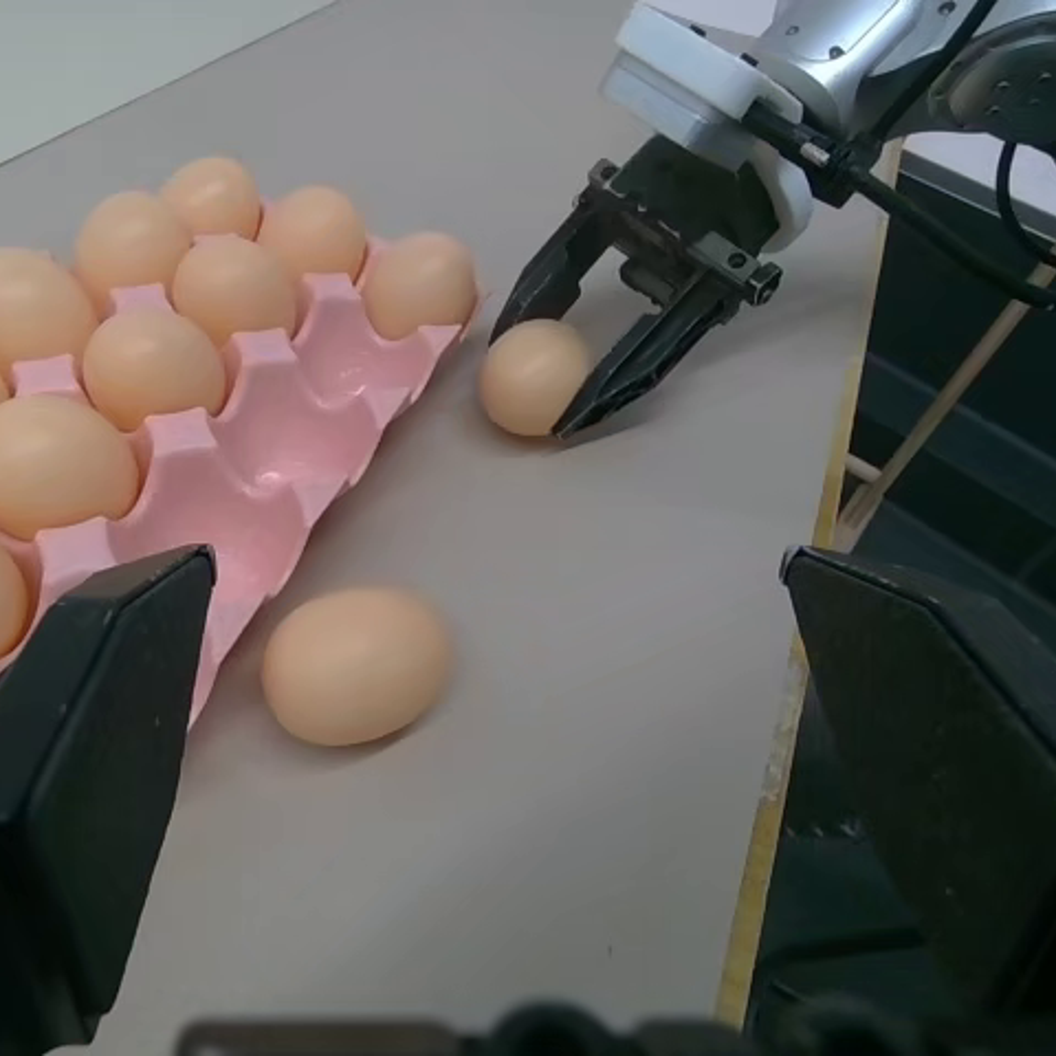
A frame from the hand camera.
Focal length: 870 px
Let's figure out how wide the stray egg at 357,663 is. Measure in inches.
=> The stray egg at 357,663: about 1.9 in.
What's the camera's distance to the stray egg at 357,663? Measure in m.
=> Around 0.197 m.
